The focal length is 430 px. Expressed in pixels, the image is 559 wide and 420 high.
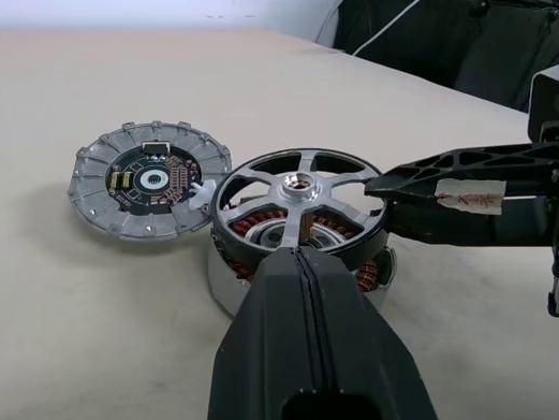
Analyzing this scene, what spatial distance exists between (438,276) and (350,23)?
0.943m

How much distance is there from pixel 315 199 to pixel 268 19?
2.801ft

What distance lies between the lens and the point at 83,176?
0.729 ft

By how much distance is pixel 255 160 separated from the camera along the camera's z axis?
8.15 inches

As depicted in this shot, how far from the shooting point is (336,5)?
1.054m

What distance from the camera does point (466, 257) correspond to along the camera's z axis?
0.271 meters

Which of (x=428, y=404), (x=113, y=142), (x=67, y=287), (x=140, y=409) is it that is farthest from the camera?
(x=113, y=142)

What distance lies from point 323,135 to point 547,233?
28.2 cm

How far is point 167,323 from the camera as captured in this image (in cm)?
18.5

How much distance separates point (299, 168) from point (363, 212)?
3.7cm

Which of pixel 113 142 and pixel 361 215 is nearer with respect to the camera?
pixel 361 215

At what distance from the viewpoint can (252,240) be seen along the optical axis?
0.172m

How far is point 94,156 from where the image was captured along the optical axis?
0.234 m

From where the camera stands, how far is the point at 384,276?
0.197 m

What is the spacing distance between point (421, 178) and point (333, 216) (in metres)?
0.038

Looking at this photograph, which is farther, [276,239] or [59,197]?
[59,197]

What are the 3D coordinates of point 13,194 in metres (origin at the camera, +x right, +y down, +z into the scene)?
(-0.163, -0.009, 0.249)

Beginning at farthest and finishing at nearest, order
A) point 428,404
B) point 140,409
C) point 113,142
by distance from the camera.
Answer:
point 113,142
point 140,409
point 428,404

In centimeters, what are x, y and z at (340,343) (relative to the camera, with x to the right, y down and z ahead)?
(0.9, 2.0, 6.3)

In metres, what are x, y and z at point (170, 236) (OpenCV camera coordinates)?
(-0.054, 0.013, 0.203)

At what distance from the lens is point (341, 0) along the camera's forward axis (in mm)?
1057

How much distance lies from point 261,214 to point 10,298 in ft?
0.391

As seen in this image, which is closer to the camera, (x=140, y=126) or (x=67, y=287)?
(x=67, y=287)
